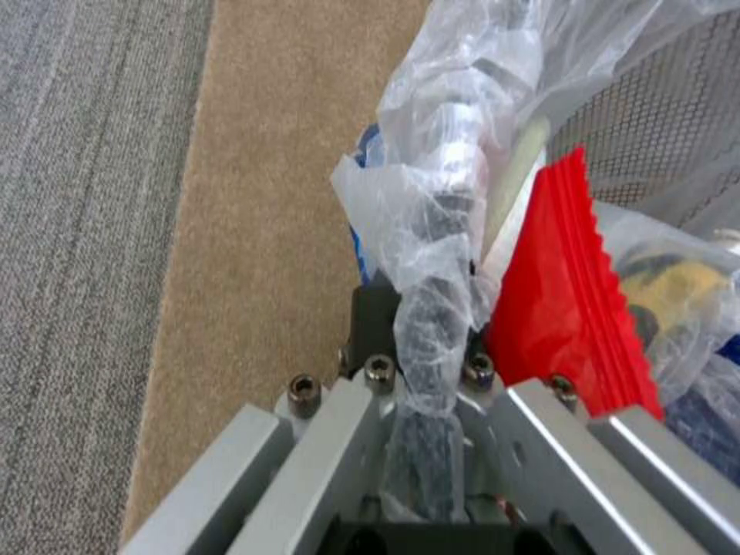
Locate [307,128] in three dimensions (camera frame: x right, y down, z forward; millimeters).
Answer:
(-85, -156, 513)

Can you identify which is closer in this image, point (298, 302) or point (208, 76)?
point (298, 302)

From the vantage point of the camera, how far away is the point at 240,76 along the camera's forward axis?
0.519 metres

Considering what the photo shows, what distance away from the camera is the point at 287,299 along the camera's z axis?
0.433 meters

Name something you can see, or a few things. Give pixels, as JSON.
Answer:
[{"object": "crinkled white bag", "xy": [439, 230]}, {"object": "red wrapper", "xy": [566, 309]}]

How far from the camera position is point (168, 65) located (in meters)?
0.506

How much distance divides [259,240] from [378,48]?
1.013 ft

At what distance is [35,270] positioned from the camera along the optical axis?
394 millimetres

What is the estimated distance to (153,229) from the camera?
0.433 meters

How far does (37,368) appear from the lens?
0.368 meters

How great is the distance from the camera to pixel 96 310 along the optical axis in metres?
0.395

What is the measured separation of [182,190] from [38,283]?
16.0 cm

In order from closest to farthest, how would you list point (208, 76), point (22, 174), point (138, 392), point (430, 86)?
point (430, 86)
point (138, 392)
point (22, 174)
point (208, 76)

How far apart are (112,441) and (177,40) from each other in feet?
1.320

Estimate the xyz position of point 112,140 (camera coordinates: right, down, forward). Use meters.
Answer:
(-0.315, -0.129, 0.457)

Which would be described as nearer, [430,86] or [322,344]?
[430,86]

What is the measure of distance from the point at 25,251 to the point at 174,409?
21.2 cm

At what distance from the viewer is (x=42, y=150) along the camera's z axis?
1.426ft
